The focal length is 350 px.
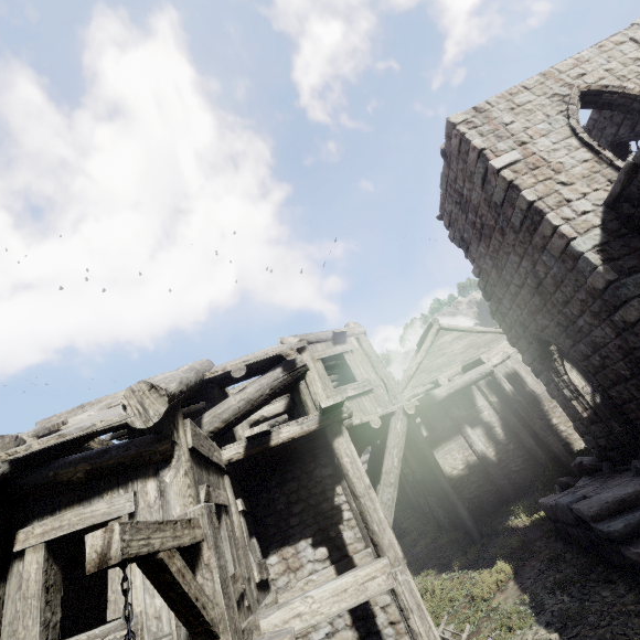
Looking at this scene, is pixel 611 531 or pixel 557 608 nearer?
pixel 611 531

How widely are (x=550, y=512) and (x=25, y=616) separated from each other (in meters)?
11.6

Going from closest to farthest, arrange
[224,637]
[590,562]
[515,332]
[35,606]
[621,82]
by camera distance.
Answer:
[224,637] < [35,606] < [590,562] < [621,82] < [515,332]

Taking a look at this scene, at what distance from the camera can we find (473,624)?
338 inches

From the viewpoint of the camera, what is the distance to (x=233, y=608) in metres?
2.86

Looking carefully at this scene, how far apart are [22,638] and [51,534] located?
91 centimetres

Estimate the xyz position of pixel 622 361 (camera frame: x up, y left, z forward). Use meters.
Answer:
(-0.93, -6.75, 8.17)

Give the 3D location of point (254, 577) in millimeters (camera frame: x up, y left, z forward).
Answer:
(-4596, 1187, 6300)

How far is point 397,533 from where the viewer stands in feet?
65.1

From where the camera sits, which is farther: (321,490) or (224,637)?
(321,490)

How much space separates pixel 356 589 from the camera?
18.9 ft

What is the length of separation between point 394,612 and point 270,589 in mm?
2601

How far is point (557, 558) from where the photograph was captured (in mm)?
9197

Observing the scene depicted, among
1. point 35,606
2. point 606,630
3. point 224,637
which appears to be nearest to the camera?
point 224,637

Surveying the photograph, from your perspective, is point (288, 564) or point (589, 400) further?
point (589, 400)

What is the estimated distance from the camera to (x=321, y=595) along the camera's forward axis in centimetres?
572

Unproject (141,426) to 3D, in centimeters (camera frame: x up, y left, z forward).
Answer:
(-127, 214, 415)

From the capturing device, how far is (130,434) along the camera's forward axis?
907cm

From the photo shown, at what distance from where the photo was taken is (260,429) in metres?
6.69

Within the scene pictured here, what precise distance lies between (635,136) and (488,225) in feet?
18.4

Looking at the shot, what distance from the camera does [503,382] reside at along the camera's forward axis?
15881 mm

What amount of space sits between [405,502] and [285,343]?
66.1 ft

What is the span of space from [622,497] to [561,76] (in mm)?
10598
